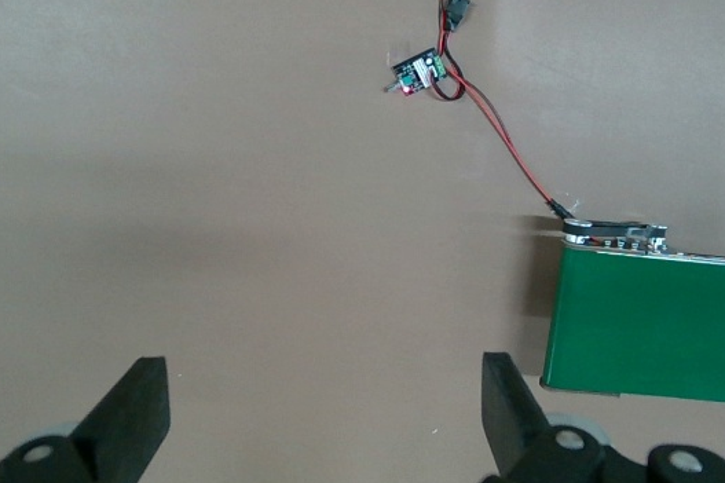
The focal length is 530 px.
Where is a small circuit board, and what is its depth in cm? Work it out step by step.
Pixel: (423, 69)
Edge pixels: (387, 88), (441, 62)
Size in pixels = √((441 − 387)² + (88 − 62)²) = 60 px
Actual size ≈ 6.4 cm
Depth = focal length × actual size ÷ size in pixels = 530 × 6.4 ÷ 60 = 56.5 cm
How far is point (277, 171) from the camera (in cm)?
58.6
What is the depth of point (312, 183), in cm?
58.9
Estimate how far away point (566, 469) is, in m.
0.096
